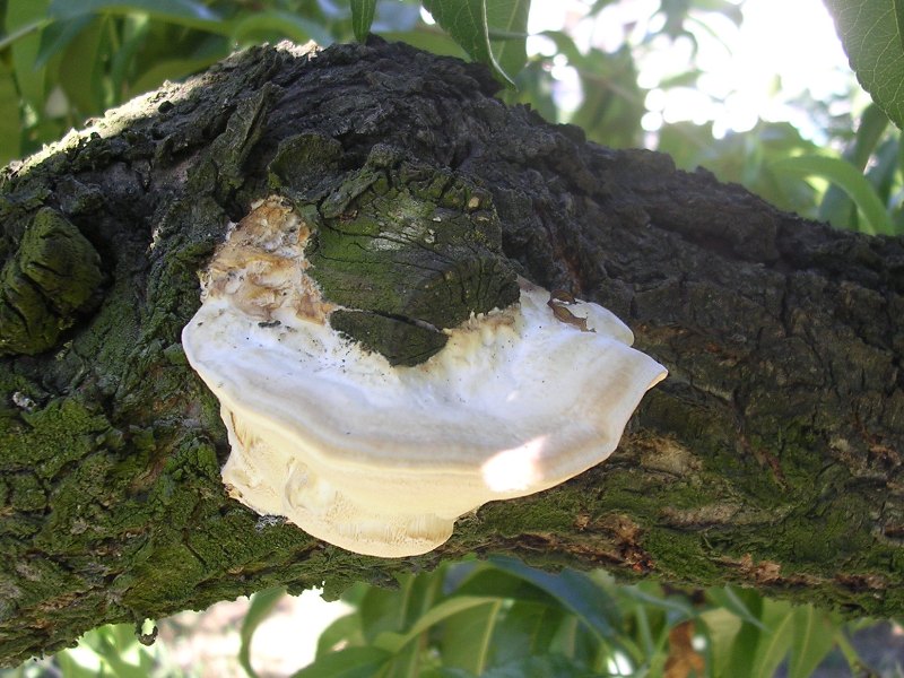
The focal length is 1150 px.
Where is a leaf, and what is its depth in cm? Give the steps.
Position in the image: (572, 594)
Endpoints: (494, 557), (620, 623)
Span in pixels = √((620 − 494)² + (623 − 557)²) = 142 px
Physical span ≈ 5.3 cm
Depth = focal length × physical span / span in pixels = 1150 × 5.3 / 142 = 42.9 cm
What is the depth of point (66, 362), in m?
0.255
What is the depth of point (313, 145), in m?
0.250
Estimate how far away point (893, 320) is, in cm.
30.0
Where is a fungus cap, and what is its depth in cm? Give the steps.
Position in the image: (389, 416)
Endpoints: (192, 365), (623, 429)
Span in pixels = √((623 − 192)² + (429 − 365)²) = 436 px
Physical span ≈ 8.9 cm
Depth = focal length × physical span / span in pixels = 1150 × 8.9 / 436 = 23.5 cm
